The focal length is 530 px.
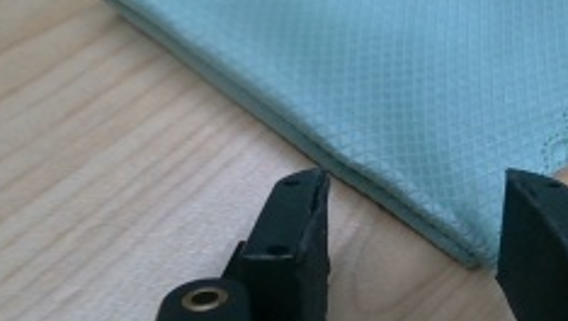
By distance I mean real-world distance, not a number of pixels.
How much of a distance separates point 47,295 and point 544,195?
0.099 m

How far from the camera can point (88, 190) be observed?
12.6 cm

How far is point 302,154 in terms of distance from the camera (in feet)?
0.418

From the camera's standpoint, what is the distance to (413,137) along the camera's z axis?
0.123 metres

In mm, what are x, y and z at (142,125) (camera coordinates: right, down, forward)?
(-34, -8, 135)

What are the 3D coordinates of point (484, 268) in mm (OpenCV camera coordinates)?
(44, 24, 109)

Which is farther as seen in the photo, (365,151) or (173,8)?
(173,8)

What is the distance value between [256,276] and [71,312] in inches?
2.28

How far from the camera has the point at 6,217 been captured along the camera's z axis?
0.409 ft

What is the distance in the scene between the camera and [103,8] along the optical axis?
0.156 metres

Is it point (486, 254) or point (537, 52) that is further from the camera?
point (537, 52)

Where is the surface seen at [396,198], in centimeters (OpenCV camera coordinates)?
(2.6, 0.8, 11.6)

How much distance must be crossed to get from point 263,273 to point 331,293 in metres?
0.042

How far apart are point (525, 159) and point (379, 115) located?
0.036 m

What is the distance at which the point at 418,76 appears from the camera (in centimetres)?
13.2

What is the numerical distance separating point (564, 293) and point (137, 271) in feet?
0.277

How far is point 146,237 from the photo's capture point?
11.9cm

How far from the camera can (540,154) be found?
11.9 centimetres

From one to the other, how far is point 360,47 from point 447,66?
23mm

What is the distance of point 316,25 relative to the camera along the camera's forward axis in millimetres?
141
